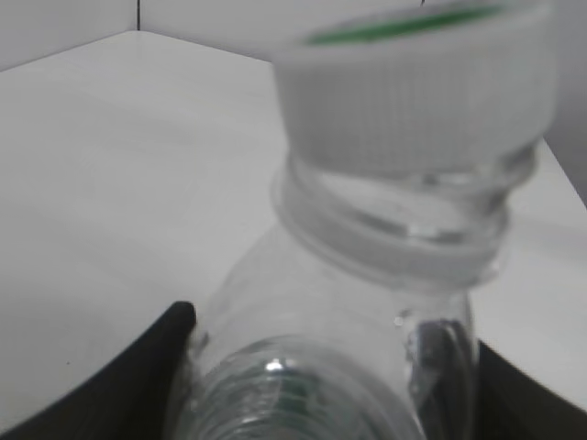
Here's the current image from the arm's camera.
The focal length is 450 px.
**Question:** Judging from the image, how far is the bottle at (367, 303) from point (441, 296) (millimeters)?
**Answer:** It's about 59mm.

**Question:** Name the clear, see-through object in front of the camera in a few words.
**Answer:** A clear plastic bottle

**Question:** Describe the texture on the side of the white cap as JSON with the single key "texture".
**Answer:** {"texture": "fine vertical ridges"}

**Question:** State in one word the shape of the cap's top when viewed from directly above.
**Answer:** Round

